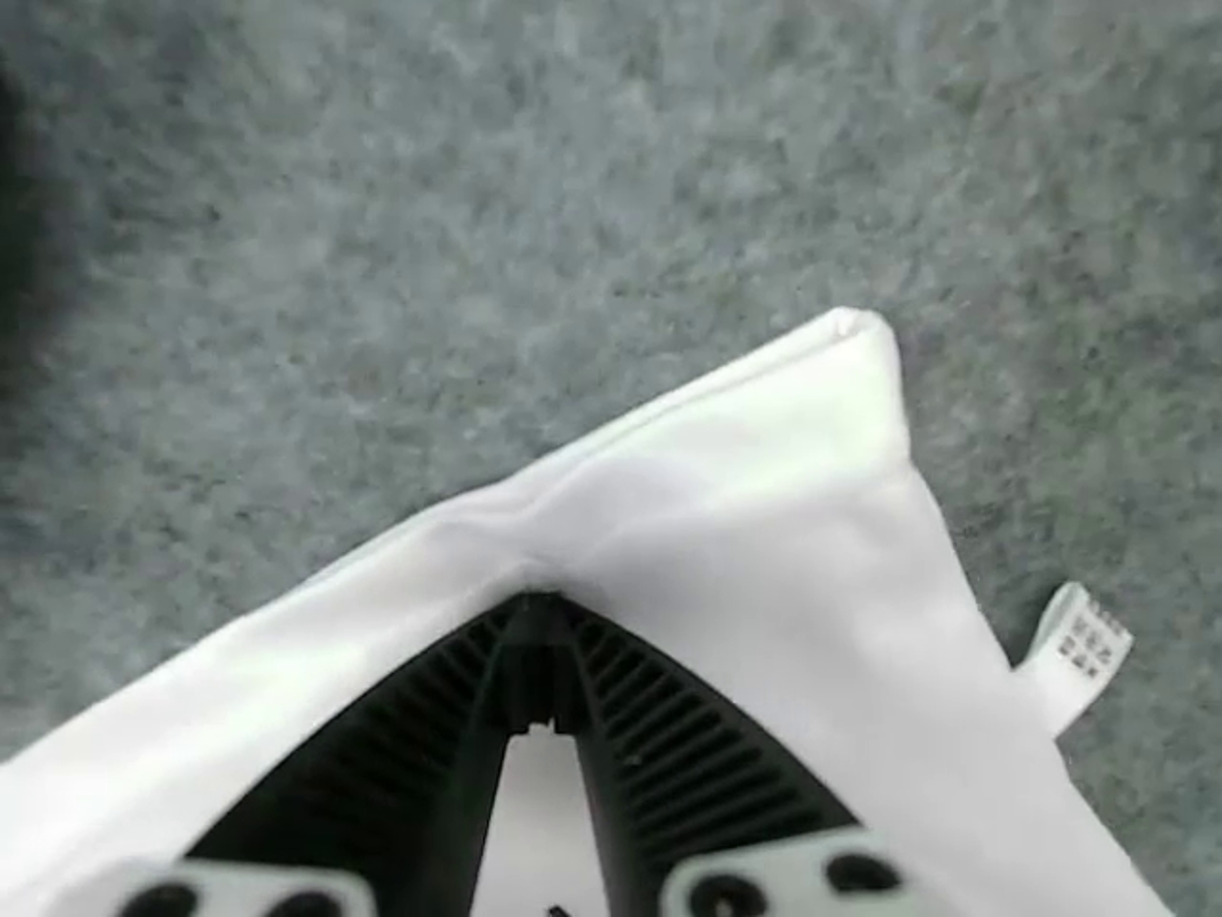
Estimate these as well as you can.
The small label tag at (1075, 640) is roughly 0.5 inches across.
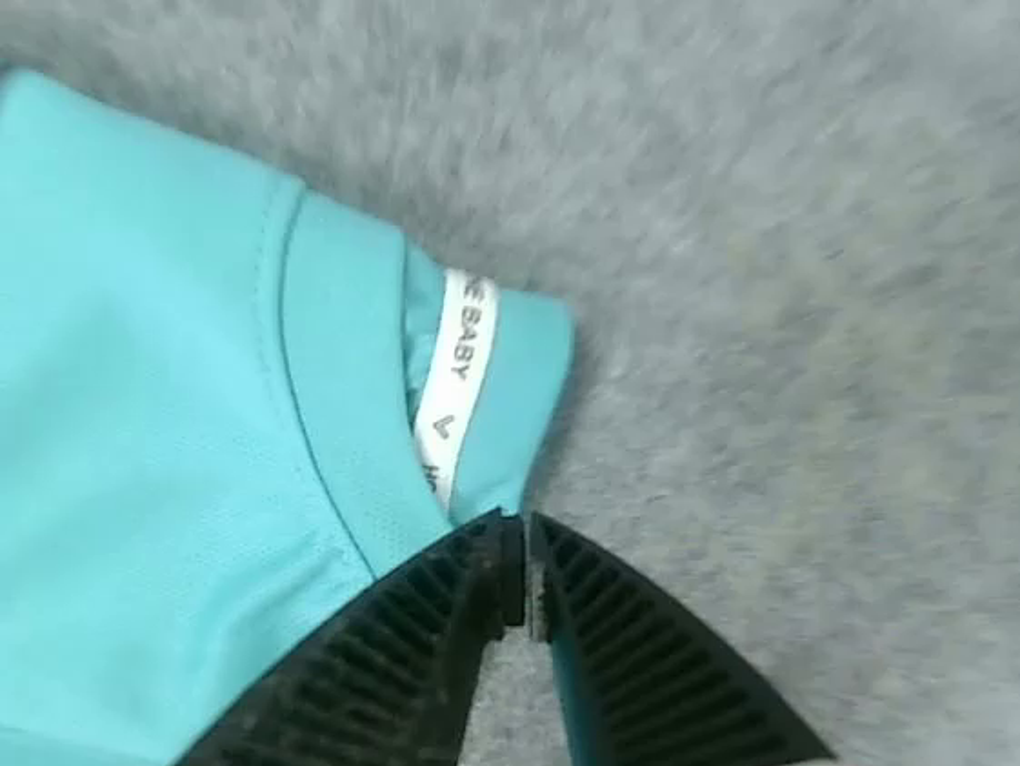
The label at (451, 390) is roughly 0.4 inches across.
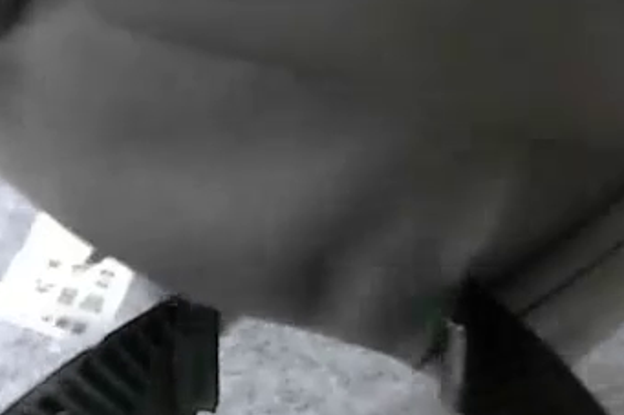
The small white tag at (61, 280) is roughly 0.7 inches across.
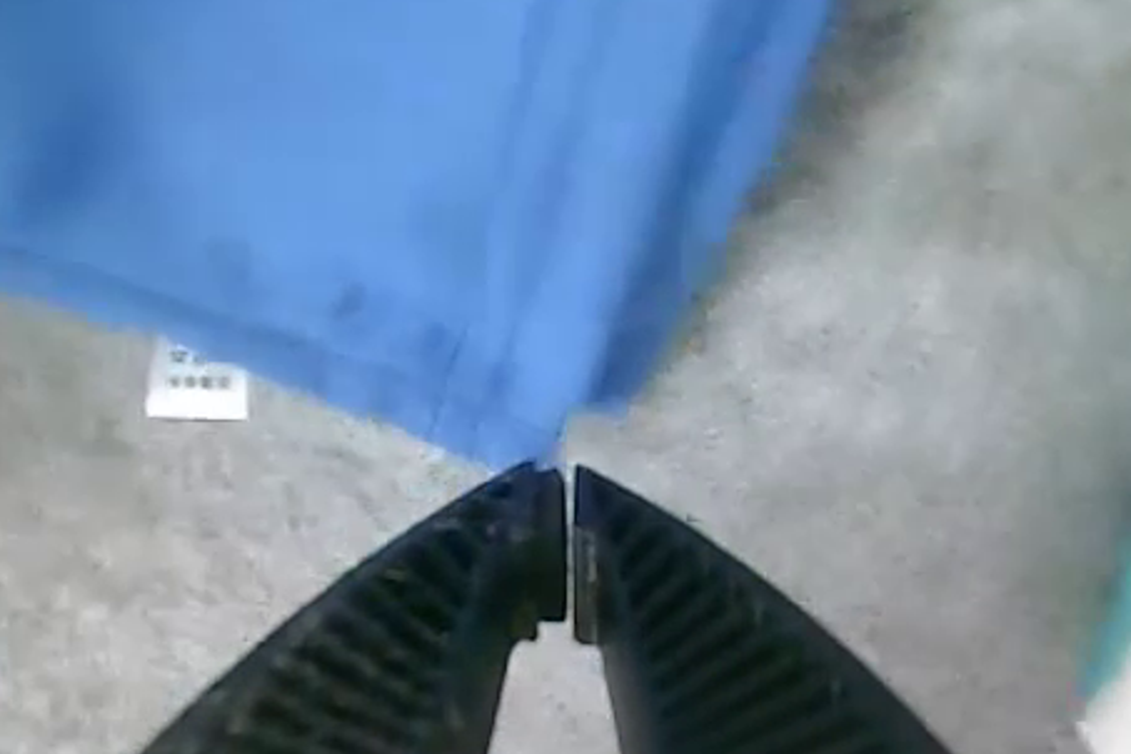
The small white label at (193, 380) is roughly 0.7 inches across.
